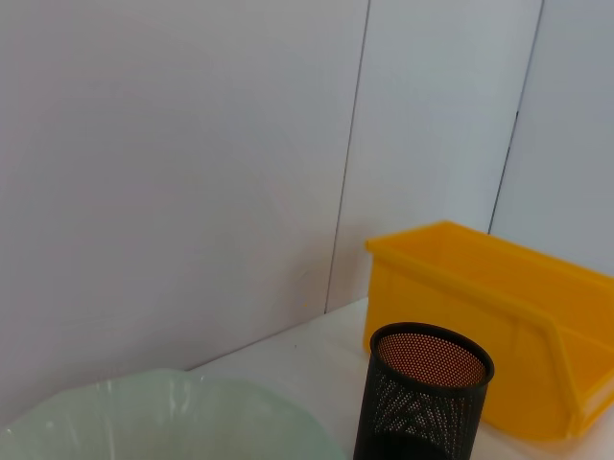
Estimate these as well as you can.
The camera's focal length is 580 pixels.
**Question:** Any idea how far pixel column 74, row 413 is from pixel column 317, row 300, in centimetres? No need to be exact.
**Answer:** 31 cm

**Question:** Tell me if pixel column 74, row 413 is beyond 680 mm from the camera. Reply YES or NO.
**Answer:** NO

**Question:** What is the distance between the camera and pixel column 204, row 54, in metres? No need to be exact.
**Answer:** 0.44 m

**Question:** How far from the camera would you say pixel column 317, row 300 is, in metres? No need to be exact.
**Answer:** 0.64 m

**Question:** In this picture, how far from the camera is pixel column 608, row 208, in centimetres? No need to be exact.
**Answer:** 83 cm

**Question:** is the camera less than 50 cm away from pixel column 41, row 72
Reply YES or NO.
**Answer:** YES

